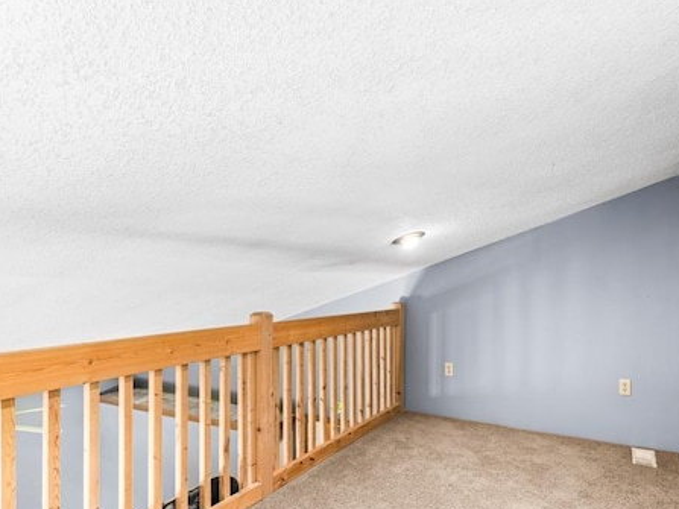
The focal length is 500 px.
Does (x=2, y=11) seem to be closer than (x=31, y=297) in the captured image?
Yes

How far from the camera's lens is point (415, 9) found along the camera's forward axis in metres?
1.08

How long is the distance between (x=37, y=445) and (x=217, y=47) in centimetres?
429

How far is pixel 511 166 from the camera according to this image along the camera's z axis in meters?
2.12

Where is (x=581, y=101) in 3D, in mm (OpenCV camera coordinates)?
(805, -508, 1637)

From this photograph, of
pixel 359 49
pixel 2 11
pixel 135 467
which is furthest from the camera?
pixel 135 467

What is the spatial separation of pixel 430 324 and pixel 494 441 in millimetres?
1006

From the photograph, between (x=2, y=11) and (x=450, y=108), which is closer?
(x=2, y=11)

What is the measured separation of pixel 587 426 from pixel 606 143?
6.59 feet

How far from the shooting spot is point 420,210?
2454 millimetres

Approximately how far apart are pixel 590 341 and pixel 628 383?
35 centimetres

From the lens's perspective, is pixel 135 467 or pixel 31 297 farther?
pixel 135 467

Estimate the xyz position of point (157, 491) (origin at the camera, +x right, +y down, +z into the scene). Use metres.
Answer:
(-0.69, 0.90, 1.90)

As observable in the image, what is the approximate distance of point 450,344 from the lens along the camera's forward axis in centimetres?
372

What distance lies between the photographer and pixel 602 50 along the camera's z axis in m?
1.35

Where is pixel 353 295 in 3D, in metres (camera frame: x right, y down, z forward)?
(0.13, 0.35, 4.23)

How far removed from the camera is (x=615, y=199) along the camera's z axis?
3.16 meters

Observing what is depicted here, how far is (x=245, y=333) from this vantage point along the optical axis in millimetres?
2308

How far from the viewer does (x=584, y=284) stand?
10.6 ft

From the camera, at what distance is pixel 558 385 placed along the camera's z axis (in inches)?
129

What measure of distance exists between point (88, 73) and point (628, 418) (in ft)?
11.1

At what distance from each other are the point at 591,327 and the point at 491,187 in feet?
4.93

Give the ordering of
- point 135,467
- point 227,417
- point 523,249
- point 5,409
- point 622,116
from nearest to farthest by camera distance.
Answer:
point 5,409 < point 622,116 < point 227,417 < point 523,249 < point 135,467
